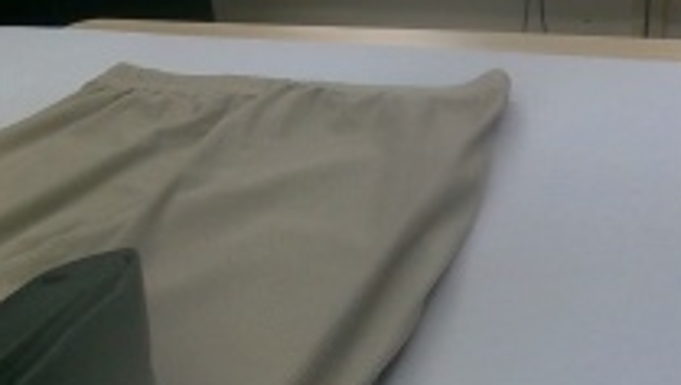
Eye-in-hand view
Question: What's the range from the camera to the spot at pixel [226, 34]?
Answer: about 641 millimeters

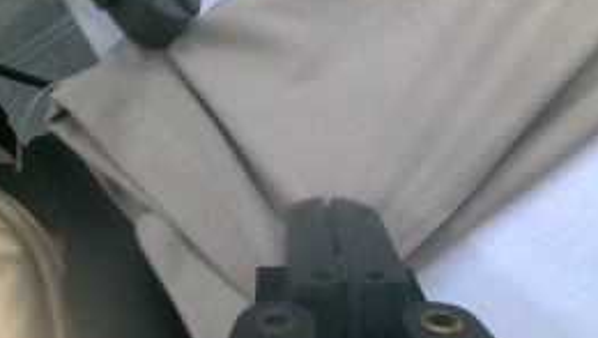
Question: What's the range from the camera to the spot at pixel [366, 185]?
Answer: about 135 millimeters

